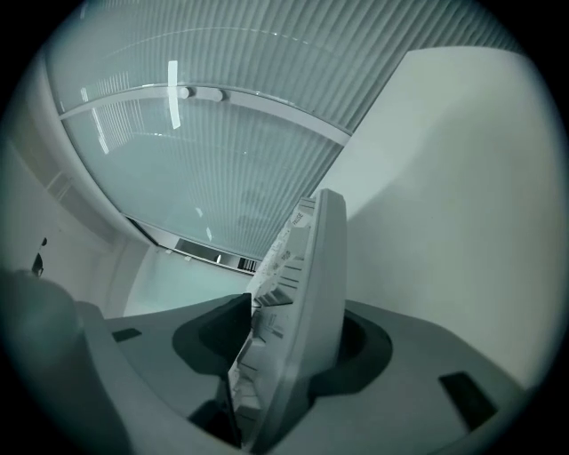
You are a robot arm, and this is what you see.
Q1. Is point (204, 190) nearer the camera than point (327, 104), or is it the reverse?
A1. I'd say point (327, 104).

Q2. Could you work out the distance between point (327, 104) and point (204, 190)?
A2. 17.5 inches or so.

